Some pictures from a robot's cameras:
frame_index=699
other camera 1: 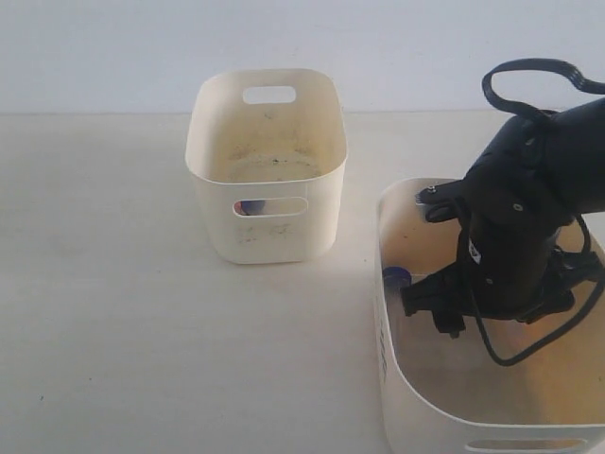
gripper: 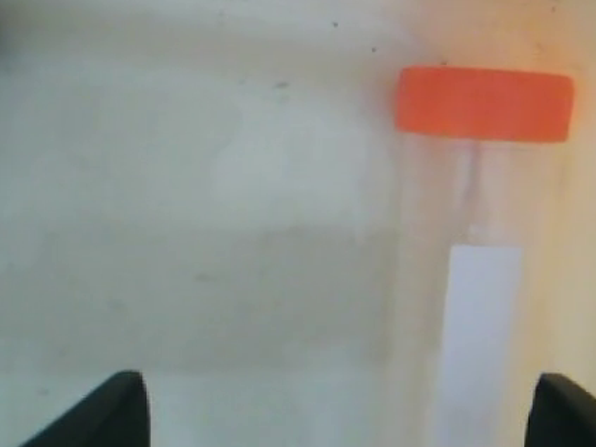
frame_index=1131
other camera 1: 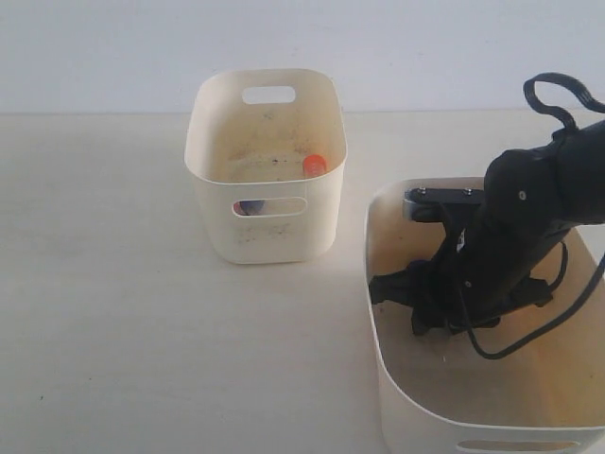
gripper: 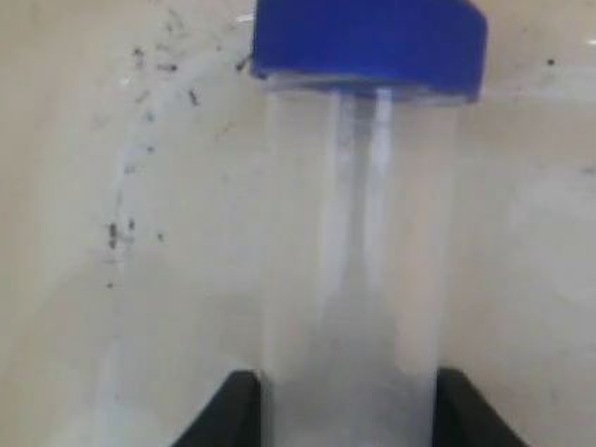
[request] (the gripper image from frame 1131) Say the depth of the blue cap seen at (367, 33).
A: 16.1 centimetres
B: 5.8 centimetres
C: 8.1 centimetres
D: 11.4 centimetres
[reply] C
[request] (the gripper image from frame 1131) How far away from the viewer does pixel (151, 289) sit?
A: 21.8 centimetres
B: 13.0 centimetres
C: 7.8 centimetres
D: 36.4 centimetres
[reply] B
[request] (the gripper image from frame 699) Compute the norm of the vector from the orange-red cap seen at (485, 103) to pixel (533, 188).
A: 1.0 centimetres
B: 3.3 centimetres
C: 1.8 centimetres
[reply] B
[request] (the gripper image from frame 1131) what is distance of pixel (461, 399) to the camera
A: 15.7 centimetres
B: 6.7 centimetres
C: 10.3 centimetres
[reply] C
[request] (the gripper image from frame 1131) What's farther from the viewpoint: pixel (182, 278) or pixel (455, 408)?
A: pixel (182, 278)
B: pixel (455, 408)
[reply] A
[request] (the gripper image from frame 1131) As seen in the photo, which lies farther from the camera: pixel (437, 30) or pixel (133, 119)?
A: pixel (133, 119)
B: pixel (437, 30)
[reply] A
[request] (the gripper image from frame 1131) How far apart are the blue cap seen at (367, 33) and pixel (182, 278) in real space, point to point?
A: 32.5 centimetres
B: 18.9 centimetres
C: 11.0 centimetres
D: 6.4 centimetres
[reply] D
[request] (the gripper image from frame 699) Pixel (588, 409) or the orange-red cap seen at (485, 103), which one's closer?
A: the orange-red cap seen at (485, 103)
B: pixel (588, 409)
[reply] B
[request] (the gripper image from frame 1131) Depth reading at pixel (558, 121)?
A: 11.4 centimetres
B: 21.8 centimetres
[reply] A
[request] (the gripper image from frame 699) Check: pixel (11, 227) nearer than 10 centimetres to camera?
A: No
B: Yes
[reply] A
